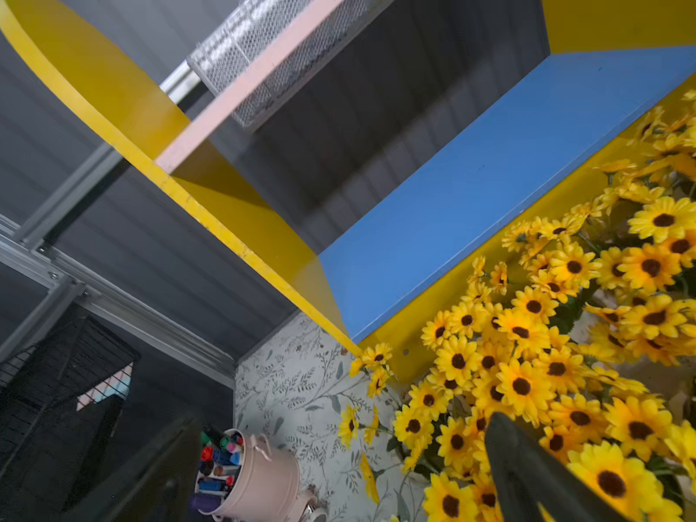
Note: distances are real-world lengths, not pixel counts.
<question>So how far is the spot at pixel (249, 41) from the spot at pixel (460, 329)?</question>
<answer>14.8 inches</answer>
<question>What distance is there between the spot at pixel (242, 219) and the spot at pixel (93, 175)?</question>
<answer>15.9 inches</answer>
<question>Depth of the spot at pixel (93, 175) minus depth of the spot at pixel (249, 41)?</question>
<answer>6.1 inches</answer>
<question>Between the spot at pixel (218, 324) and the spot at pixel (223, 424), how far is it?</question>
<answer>8.2 inches</answer>
